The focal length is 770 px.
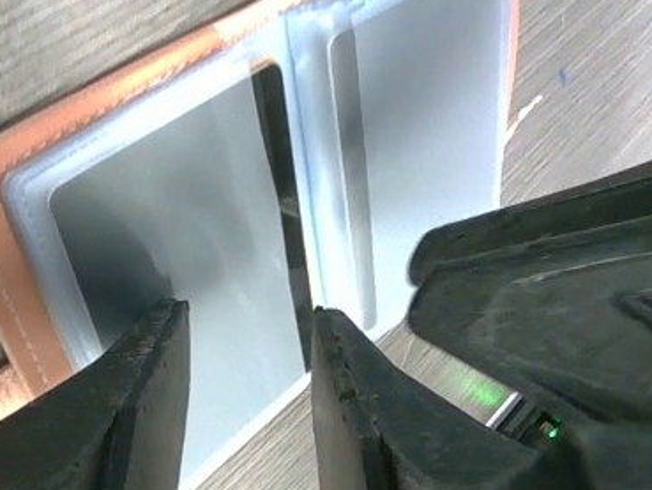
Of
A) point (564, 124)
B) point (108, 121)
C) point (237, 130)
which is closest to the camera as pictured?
point (108, 121)

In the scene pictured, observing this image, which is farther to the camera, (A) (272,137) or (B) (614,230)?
(A) (272,137)

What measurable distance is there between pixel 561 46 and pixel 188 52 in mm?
158

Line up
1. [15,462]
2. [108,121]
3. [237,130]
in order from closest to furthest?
[15,462] < [108,121] < [237,130]

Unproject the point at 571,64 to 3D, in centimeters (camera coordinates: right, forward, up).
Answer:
(8.3, 26.5, 6.1)

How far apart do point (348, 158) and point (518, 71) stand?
0.277ft

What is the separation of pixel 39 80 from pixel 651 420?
0.385 ft

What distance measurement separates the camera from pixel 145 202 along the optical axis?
0.455 feet

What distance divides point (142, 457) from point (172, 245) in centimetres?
6.1

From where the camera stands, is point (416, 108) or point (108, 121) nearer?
point (108, 121)

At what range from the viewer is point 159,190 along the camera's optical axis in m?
0.140

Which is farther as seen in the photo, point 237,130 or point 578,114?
point 578,114

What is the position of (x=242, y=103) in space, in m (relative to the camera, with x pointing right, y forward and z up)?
(-0.016, 0.147, 0.028)

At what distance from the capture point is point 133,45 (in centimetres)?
12.7

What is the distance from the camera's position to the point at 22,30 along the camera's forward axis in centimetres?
11.1

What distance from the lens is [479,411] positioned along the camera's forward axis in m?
0.335

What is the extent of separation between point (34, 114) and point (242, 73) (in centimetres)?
4.2

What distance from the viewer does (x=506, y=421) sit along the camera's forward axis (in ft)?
1.178

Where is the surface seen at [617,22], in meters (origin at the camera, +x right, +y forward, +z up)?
(0.103, 0.280, 0.080)

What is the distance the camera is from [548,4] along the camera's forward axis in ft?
0.773

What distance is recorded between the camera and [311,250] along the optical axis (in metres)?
0.182

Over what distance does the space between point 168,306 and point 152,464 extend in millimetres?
43

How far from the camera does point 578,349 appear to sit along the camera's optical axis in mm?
135
